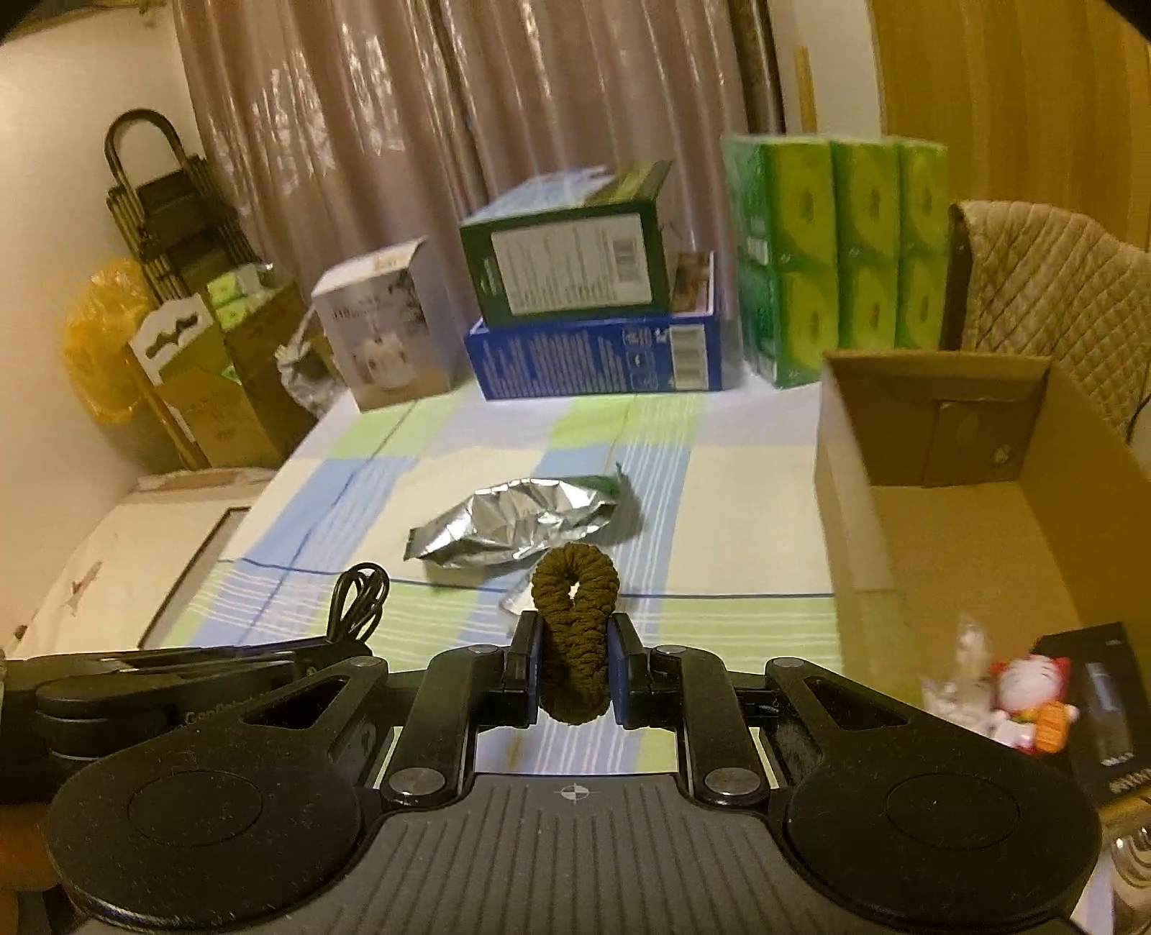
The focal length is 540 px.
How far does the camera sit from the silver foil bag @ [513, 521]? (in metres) 0.431
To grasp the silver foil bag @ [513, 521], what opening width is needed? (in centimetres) 6.2
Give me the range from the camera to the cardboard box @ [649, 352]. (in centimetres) 54.2
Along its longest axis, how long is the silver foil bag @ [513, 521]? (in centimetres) 17.7
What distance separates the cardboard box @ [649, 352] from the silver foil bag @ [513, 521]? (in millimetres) 240
